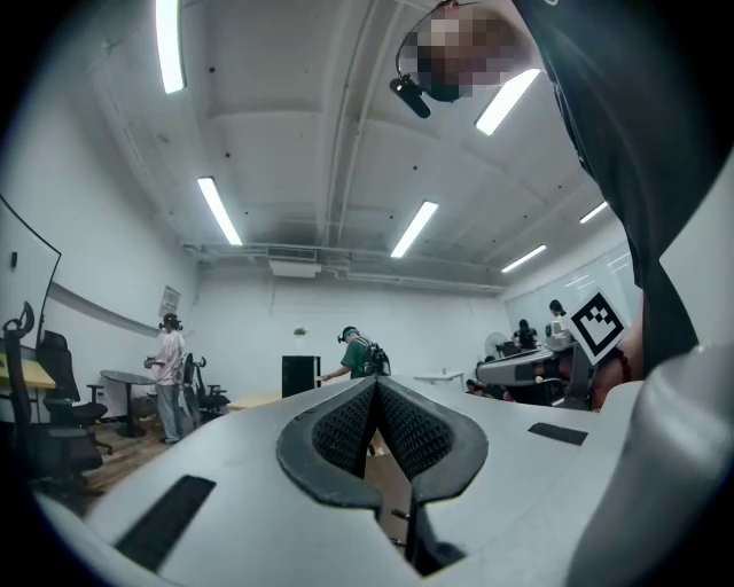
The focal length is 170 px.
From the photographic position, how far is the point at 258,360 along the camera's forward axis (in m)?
2.826

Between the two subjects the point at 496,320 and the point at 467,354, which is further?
the point at 496,320

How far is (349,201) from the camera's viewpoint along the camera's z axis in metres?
2.782

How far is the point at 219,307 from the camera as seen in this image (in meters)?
2.922

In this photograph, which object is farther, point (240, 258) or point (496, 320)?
point (496, 320)

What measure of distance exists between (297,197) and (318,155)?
0.856 meters

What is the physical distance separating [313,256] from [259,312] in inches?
64.10

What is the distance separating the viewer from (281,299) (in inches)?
133.60

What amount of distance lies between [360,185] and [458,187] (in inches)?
67.40

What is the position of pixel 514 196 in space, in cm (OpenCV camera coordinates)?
(285.5, -195.1, 267.3)

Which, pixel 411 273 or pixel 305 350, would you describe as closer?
pixel 305 350

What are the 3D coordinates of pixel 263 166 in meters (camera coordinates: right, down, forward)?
(-1.518, -1.735, 1.837)

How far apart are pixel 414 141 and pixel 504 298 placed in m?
5.383

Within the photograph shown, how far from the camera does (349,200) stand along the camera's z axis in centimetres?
275.9

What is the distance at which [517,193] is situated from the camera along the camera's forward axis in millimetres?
2579

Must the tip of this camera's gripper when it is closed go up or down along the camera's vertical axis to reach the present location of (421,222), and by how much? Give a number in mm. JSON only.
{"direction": "up", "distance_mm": 1020}

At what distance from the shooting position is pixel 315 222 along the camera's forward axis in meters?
3.017

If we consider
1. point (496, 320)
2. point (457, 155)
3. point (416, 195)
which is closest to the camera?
point (457, 155)

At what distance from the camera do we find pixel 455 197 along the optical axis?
2.841 metres

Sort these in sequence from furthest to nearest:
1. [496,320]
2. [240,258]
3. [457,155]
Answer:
1. [496,320]
2. [240,258]
3. [457,155]

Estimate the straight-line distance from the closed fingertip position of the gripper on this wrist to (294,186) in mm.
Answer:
2966

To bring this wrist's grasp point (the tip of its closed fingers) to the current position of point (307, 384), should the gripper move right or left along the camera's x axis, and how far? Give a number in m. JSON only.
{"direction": "left", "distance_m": 0.695}

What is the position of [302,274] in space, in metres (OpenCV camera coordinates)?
(-1.483, -0.374, 3.443)

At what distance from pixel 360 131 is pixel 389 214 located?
5.636 feet

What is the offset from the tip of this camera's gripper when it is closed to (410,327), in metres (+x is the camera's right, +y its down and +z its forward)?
(0.834, 0.753, 3.801)

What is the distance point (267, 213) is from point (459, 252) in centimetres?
469.6

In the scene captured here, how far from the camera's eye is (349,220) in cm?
319.0
